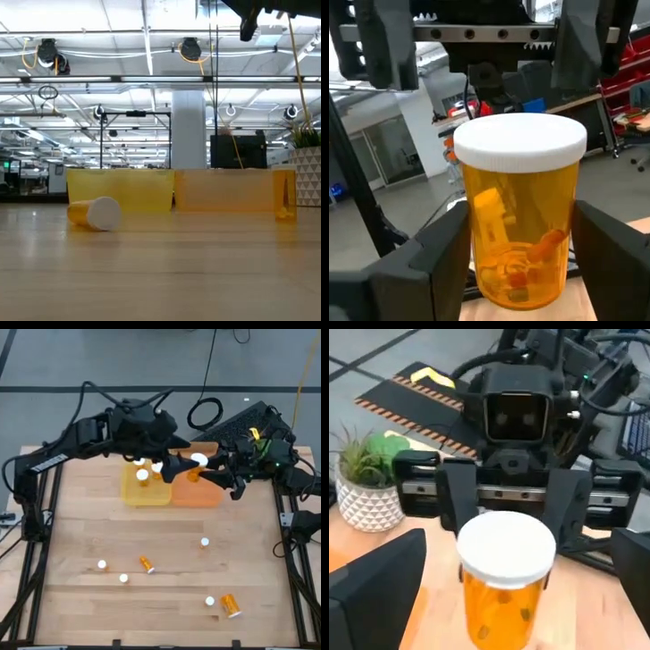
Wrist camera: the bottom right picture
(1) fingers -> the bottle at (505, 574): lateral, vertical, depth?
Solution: 0.6 cm left / 1.4 cm down / 0.1 cm back
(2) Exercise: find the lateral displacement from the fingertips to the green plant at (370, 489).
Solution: 21.2 cm left
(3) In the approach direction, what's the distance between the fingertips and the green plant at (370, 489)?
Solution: about 34.6 cm
